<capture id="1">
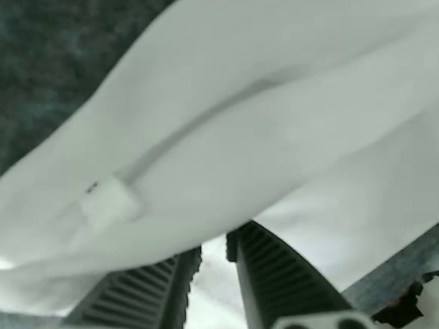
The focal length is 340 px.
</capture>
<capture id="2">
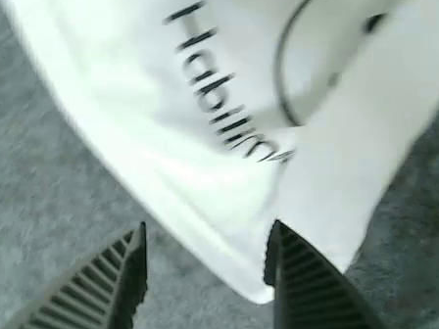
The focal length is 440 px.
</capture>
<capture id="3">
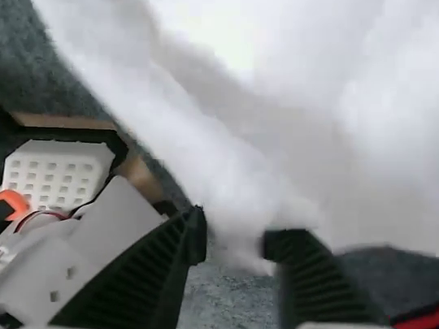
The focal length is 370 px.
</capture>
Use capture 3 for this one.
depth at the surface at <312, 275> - 3.7 in
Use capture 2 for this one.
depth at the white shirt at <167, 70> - 8.3 in
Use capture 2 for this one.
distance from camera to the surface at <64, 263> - 9.4 in
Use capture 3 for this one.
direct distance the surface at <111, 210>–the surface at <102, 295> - 4.5 in
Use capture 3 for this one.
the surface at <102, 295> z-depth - 3.4 in
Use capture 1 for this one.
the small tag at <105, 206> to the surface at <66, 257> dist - 1.0 in
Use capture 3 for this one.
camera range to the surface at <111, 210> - 7.8 in
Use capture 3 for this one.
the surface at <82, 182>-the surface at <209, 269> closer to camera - The surface at <82, 182>
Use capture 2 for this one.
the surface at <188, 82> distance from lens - 8.4 in
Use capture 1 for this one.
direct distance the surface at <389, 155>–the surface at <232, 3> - 3.1 in
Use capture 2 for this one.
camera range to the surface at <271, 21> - 8.2 in
